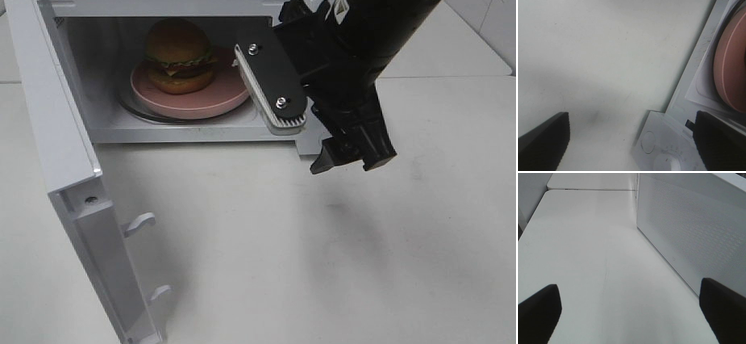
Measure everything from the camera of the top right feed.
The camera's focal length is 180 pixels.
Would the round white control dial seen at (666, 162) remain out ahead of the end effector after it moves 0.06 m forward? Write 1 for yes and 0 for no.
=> 1
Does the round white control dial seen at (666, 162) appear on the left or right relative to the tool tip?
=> Right
